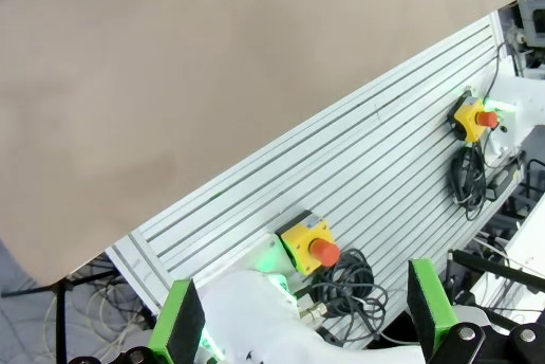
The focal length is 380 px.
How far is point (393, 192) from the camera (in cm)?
79.5
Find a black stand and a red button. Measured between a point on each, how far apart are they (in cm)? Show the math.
Black stand: at (60, 333), depth: about 59.8 cm
Red button: at (325, 251), depth: about 59.2 cm
Offset across the image: about 54.3 cm
Depth offset = 59.8 - 59.2 = 0.6 cm
Straight-line distance = sqrt(offset across the image^2 + depth offset^2) = sqrt(54.3^2 + 0.6^2) = 54.3 cm
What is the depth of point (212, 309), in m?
0.566
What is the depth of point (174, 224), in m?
0.553
